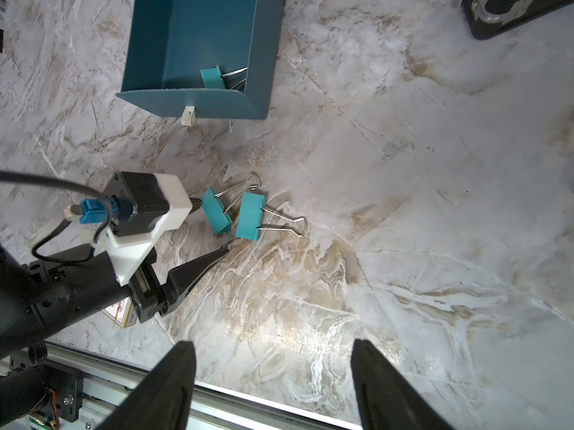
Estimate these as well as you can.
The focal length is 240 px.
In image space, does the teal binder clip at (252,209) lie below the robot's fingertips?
No.
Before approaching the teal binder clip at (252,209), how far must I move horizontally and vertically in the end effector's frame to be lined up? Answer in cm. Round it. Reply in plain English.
Shift 3 cm left and 3 cm down.
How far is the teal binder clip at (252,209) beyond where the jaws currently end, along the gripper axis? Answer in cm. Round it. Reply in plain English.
Still 19 cm.
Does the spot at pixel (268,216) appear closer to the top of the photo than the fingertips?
Yes.
